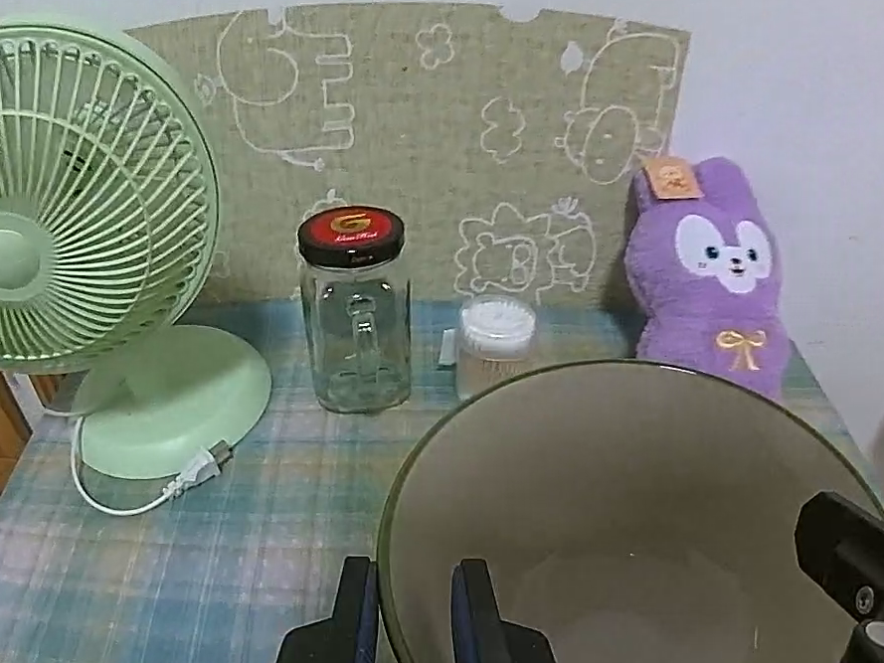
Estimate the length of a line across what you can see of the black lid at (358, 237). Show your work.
Physical span ≈ 6.9 cm
Edge pixels: (298, 237), (403, 237)
Apparent span = 403 − 298 = 105 px
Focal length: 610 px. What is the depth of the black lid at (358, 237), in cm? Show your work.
Distance from the camera = focal length × physical span / apparent span = 610 × 6.9 / 105 = 40.1 cm
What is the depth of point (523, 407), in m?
0.156
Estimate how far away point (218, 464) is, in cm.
42.5
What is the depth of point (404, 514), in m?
0.131
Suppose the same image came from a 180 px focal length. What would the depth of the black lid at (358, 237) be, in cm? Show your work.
Distance from the camera = focal length × physical span / apparent span = 180 × 6.9 / 105 = 11.8 cm
